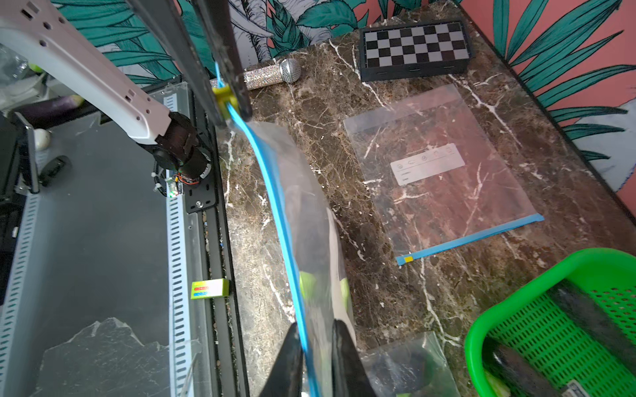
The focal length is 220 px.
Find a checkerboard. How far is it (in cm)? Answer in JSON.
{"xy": [429, 43], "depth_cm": 51.9}
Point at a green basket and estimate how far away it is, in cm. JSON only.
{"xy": [526, 321], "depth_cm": 35.3}
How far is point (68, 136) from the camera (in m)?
0.61
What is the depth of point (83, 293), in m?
0.46
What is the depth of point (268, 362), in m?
0.38
